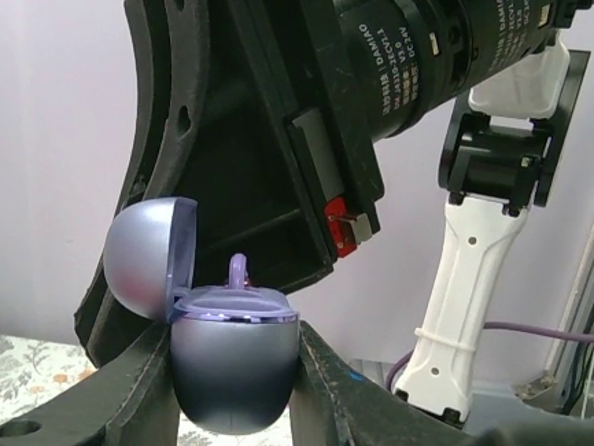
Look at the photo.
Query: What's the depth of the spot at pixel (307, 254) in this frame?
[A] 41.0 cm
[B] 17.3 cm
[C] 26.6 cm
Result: B
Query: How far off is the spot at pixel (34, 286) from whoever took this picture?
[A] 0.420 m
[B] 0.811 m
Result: B
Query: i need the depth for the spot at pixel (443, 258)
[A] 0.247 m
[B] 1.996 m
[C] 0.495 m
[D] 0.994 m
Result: C
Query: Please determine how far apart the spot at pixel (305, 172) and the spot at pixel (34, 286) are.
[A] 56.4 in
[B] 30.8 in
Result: B
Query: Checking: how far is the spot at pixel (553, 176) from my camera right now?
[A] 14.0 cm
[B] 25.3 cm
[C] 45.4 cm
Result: C
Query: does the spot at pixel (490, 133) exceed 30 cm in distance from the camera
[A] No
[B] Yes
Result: B
